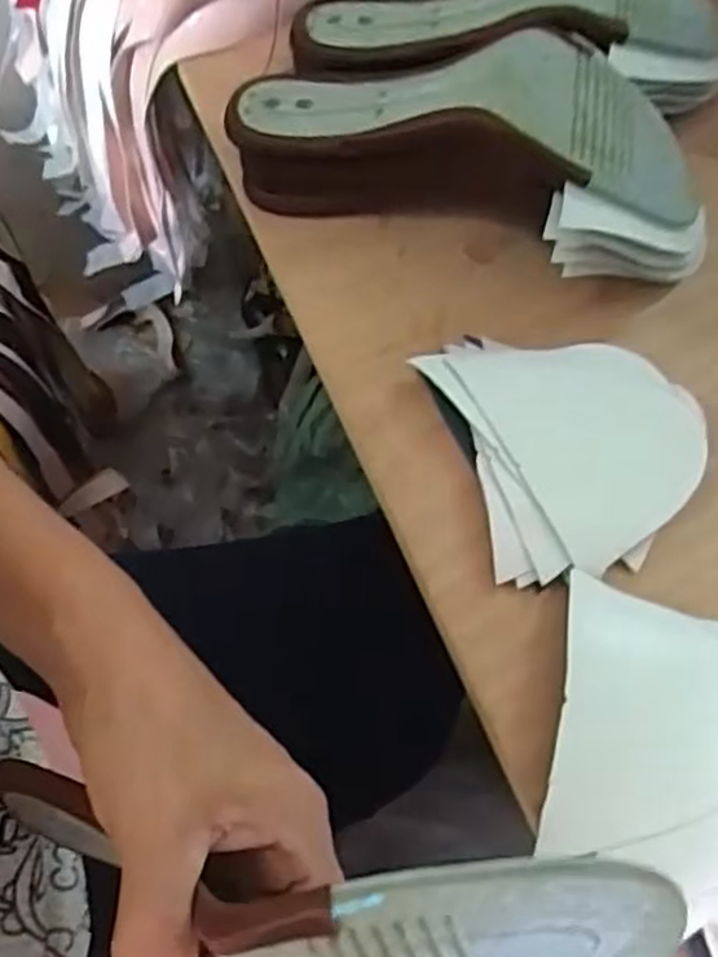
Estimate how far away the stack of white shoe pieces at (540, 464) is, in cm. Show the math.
Edges: (411, 364), (704, 473)
Physical span ≈ 14.7 cm
Span in the image = √((704 - 411)² + (473 - 364)²) = 313 px
Focal length ≈ 820 px
Depth = focal length · physical span / span in the image = 820 · 14.7 / 313 = 38.5 cm
